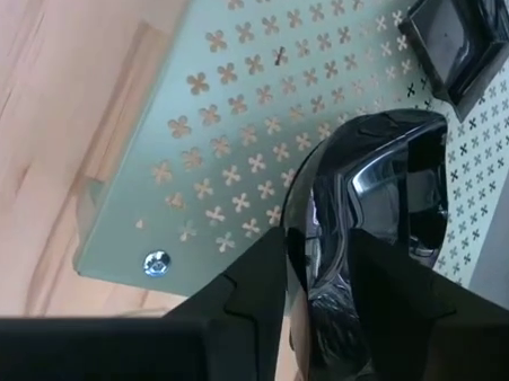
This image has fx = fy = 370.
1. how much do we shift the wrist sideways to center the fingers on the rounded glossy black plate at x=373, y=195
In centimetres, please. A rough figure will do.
right: 2 cm
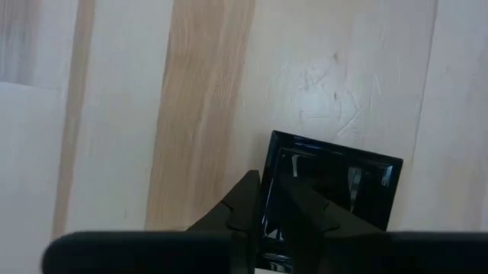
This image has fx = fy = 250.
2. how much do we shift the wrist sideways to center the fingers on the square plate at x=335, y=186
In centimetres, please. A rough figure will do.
right: 3 cm
